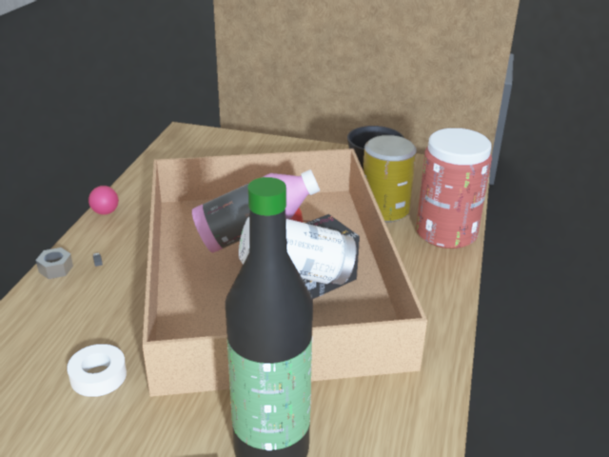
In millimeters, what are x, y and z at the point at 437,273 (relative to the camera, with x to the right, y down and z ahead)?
(178, 61, 964)

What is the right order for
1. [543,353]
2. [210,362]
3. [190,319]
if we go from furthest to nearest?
[543,353], [190,319], [210,362]

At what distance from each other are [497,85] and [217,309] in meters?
0.823

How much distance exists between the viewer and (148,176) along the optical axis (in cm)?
117.1

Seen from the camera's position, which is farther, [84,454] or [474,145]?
[474,145]

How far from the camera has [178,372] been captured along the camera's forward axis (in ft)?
2.498

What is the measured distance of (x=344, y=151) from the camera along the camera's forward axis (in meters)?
1.096

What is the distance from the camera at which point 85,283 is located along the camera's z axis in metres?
0.936

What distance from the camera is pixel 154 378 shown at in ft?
2.497

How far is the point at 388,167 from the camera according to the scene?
3.318 ft

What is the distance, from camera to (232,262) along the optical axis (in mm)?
974

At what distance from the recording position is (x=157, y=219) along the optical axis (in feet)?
3.264

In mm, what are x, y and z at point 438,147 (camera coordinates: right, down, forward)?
(176, -107, 947)

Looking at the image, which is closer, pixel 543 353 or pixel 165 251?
pixel 165 251

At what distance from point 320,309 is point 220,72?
83.0 cm

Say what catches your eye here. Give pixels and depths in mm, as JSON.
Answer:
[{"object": "nut", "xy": [54, 263], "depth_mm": 937}]

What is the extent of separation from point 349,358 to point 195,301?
0.227 metres

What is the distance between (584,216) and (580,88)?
1.267 meters
